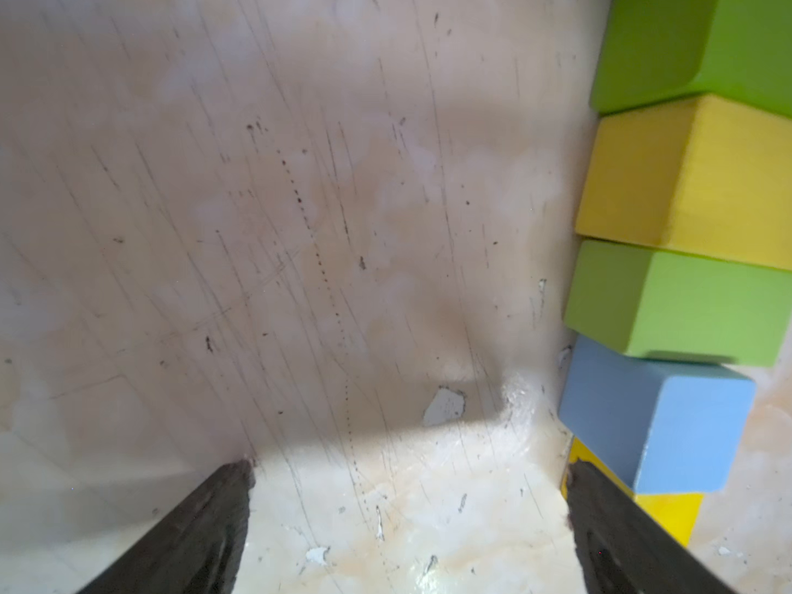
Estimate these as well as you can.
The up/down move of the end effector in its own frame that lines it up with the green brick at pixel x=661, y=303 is 0.045 m up.
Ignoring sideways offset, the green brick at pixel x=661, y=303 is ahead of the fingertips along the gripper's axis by 0.010 m.
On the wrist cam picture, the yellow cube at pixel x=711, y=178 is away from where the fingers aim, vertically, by 0.071 m up.
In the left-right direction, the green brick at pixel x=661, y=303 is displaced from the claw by 0.060 m right.
